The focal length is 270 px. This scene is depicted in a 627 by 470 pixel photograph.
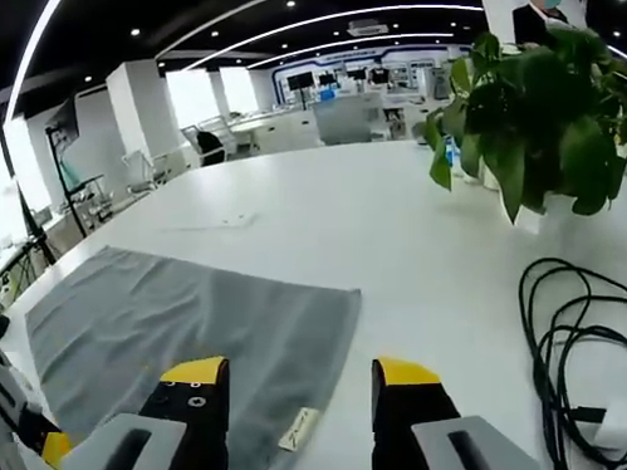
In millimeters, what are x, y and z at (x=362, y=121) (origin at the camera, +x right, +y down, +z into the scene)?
(461, -1039, 2253)

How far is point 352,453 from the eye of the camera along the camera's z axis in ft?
0.465

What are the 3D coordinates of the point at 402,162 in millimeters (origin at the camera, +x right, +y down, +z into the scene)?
(240, -193, 666)

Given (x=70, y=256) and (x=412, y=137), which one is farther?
(x=412, y=137)

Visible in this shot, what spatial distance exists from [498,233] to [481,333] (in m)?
0.195

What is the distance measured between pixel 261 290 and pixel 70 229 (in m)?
2.643

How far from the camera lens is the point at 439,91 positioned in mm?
2603

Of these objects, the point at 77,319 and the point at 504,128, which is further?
the point at 77,319

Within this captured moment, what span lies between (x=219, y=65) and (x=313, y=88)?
2.609m

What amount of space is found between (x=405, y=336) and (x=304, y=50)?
7.301 m

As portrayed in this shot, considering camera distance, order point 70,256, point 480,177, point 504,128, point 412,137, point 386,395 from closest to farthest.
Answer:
point 386,395
point 504,128
point 480,177
point 70,256
point 412,137

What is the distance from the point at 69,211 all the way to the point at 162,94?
3.343 m

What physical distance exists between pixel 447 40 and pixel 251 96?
5.418 meters

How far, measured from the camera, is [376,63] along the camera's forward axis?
5.502 m

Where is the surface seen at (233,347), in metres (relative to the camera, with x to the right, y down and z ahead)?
(-0.082, 0.116, 0.248)

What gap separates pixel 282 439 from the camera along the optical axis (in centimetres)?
15.8

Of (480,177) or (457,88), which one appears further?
(480,177)

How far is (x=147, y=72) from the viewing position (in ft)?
11.287

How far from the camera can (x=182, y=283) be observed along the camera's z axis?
36.5 centimetres

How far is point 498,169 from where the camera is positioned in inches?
9.76

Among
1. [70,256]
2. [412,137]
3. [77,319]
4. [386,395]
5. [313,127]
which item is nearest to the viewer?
[386,395]

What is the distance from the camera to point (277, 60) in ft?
19.439

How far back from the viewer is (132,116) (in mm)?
3416
